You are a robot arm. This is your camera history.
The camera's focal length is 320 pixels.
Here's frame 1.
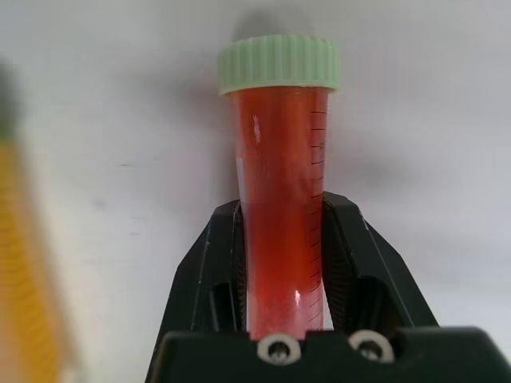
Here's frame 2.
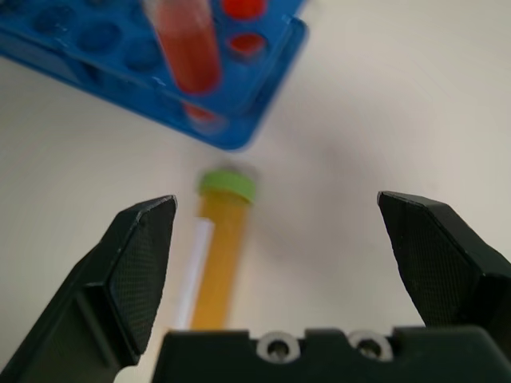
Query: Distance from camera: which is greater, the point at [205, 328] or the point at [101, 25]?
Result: point at [101, 25]
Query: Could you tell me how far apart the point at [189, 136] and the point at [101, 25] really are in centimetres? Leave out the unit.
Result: 8.7
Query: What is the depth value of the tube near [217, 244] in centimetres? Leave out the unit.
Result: 17.9
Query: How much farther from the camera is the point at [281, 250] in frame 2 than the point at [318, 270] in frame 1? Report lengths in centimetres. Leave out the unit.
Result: 10.0
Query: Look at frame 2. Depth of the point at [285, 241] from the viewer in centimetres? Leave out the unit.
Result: 19.4
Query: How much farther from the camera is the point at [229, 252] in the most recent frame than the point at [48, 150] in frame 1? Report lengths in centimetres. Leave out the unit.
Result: 7.5
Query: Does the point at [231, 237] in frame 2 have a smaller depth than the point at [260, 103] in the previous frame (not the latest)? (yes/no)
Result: no
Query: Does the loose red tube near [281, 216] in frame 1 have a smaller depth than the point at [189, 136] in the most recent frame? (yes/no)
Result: yes
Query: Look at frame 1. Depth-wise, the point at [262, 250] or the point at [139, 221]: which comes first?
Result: point at [262, 250]
